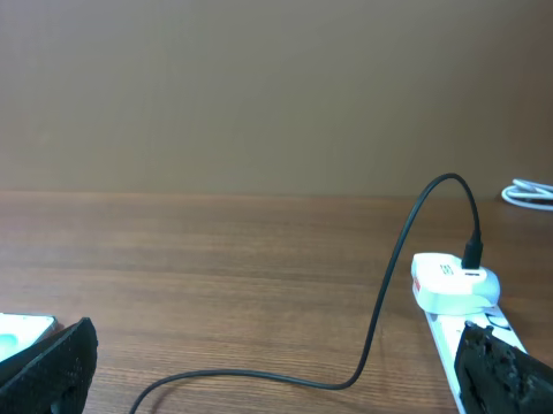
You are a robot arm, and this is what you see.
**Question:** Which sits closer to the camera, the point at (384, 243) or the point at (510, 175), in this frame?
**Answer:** It looks like the point at (384, 243) is nearer.

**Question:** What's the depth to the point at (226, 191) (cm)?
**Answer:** I'd say 65 cm.

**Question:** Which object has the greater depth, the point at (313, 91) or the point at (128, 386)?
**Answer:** The point at (313, 91), I'd say.

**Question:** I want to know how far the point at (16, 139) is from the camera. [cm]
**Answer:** Estimated at 64 cm.

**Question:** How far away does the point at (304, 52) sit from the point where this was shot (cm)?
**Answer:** 54 cm from the camera.

